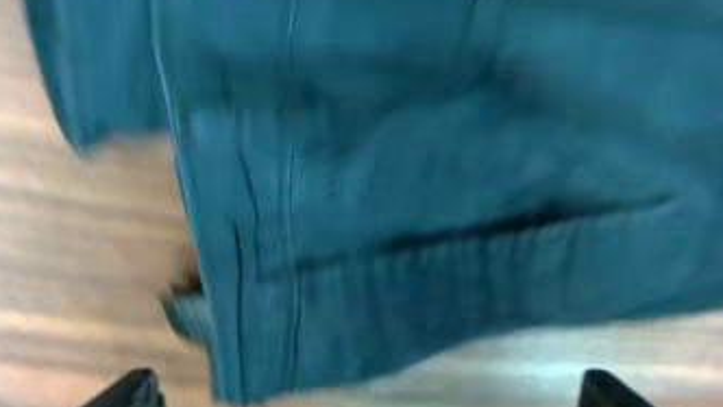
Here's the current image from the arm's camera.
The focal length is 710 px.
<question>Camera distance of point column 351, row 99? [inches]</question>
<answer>9.6 in</answer>
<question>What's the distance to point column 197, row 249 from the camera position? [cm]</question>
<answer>24.4 cm</answer>
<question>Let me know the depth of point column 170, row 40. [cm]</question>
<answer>21.4 cm</answer>
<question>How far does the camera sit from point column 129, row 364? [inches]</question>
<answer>9.9 in</answer>
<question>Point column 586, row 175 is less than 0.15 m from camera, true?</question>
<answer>nope</answer>
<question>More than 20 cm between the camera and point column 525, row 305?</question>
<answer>yep</answer>
